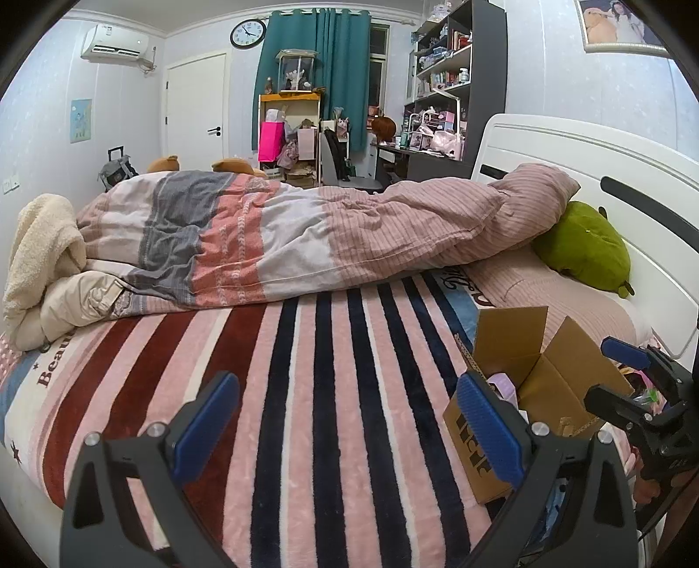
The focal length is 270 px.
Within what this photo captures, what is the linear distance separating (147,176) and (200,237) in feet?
0.960

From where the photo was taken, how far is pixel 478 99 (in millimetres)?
1096

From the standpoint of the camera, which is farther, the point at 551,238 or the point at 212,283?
the point at 551,238

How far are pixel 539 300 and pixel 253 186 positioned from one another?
0.791 meters

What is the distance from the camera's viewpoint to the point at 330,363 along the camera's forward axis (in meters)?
0.428

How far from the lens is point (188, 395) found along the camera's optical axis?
0.332 m

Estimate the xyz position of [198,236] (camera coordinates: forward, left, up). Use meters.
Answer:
(0.523, 0.335, 0.133)

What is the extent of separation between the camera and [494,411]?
3.12 inches

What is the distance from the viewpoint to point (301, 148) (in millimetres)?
2261

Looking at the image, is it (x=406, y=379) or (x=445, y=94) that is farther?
(x=445, y=94)

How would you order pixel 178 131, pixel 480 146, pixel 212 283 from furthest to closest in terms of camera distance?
pixel 178 131, pixel 480 146, pixel 212 283

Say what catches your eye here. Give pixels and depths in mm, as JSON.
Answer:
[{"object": "fuzzy striped fleece blanket", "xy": [306, 393], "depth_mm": 372}]

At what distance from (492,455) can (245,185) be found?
78.4cm

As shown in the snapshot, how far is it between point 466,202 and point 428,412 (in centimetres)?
44.9

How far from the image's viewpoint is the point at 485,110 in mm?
1125

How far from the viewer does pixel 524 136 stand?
0.880 metres

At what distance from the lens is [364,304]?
1.898 feet

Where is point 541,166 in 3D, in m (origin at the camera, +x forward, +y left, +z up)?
(0.525, -0.522, 0.351)
